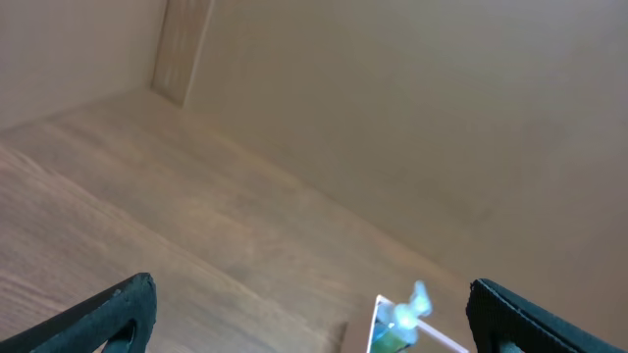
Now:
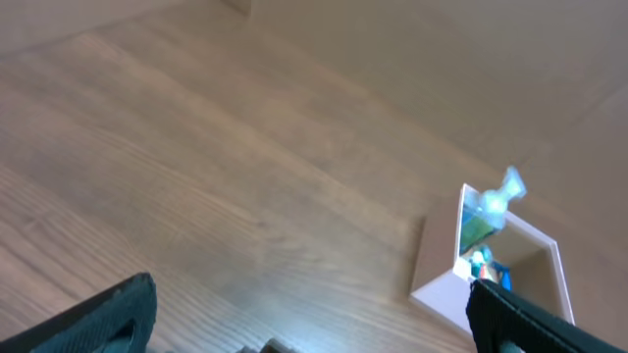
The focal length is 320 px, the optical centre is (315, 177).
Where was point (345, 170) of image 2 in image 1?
[265, 277]
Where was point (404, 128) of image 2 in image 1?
[333, 220]
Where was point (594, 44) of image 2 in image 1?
[491, 153]
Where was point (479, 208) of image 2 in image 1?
[391, 323]
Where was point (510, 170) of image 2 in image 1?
[418, 285]
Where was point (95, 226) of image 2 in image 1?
out of view
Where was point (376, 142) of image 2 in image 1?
[302, 240]
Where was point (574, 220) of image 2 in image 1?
hidden
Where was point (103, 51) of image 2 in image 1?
[2, 159]
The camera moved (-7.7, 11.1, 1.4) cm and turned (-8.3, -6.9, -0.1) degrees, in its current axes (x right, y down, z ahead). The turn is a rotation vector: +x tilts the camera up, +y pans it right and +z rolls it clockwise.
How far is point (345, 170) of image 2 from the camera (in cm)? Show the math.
In image 1: (265, 277)
Lens distortion: small
Corrected for the turn = (265, 277) rotated by (8.3, 6.9, 0.1) degrees = (305, 227)
Parallax in y = 227 - 170 = 57 px
Pixels from centre = 227 - 177 = 50 px
Depth = (focal length * move down - pixels from centre * move ahead) / parallax = (320 * 11.1 - 50 * 1.4) / 57 = (3552 - 70) / 57 = 3482 / 57 = 61.1 cm
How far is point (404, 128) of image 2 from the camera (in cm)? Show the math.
In image 1: (333, 220)
Lens distortion: small
Corrected for the turn = (333, 220) rotated by (8.3, 6.9, 0.1) degrees = (372, 174)
Parallax in y = 174 - 128 = 46 px
Pixels from centre = 174 - 177 = -3 px
Depth = (focal length * move down - pixels from centre * move ahead) / parallax = (320 * 11.1 - (-3) * 1.4) / 46 = (3552 - (-4.2)) / 46 = 3556.2 / 46 = 77.3 cm
